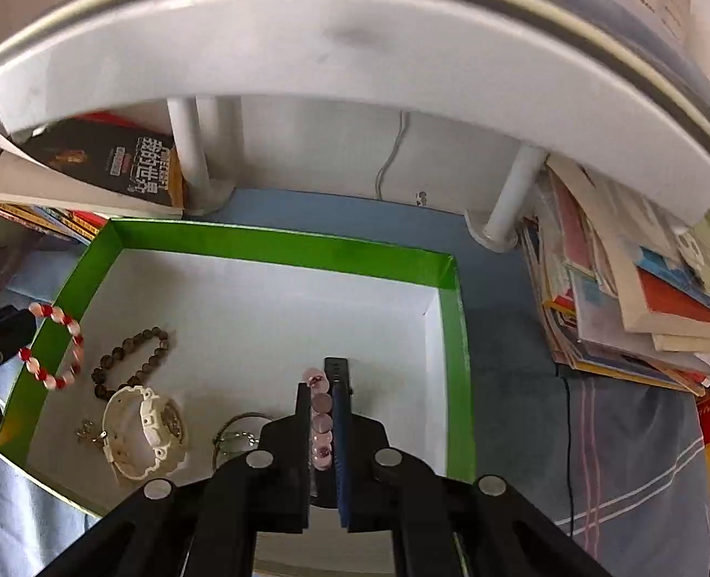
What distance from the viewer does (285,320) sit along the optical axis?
264 mm

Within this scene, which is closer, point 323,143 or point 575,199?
point 575,199

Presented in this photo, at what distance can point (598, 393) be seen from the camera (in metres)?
0.241

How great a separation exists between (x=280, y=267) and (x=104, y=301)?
0.152 meters

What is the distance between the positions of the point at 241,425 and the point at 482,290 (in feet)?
0.818

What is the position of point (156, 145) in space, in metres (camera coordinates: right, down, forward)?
(-0.224, -0.170, 0.316)

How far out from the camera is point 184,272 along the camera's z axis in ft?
0.843

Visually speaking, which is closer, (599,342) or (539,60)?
(539,60)

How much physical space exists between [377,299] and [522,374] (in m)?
0.142

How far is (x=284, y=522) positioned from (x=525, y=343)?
279mm

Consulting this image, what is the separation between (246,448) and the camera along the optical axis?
193 mm

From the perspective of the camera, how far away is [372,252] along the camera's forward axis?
0.235m

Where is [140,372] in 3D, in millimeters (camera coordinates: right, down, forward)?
(-163, 63, 213)

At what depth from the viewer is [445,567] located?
0.131 ft

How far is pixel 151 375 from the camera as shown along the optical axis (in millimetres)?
216

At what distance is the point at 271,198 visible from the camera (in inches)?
15.07

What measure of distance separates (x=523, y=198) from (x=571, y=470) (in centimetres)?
26.4

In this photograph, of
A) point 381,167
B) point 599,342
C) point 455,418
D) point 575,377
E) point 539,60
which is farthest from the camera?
point 381,167

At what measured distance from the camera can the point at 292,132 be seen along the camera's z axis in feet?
1.177

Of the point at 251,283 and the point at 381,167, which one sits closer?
the point at 251,283

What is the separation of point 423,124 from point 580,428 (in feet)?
1.126

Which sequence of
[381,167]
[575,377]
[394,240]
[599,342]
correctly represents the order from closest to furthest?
[599,342] < [575,377] < [394,240] < [381,167]

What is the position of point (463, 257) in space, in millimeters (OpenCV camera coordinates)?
(117, -34, 350)
